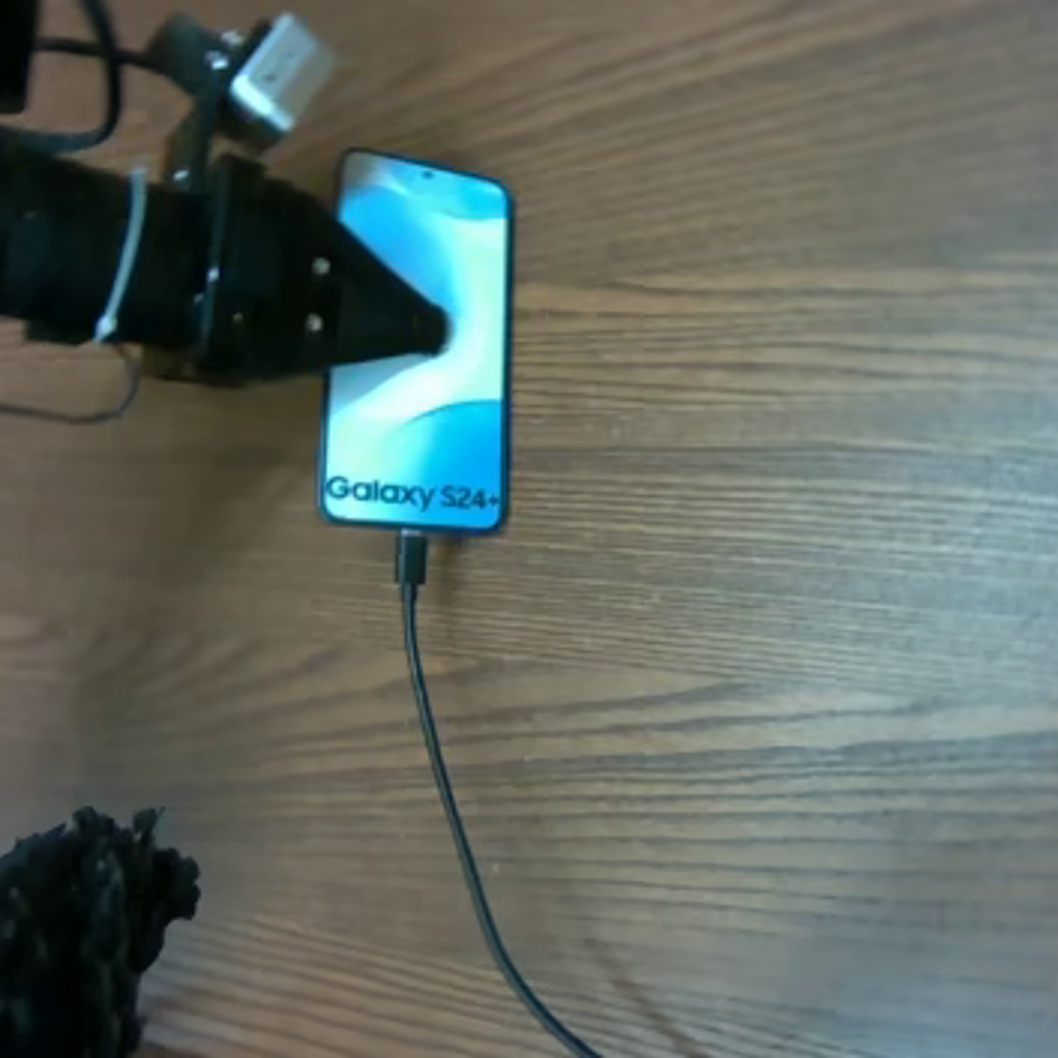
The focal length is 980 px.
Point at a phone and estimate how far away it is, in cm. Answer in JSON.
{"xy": [415, 448], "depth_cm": 39.6}
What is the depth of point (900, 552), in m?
0.353
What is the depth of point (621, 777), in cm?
37.6
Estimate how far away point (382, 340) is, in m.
0.376
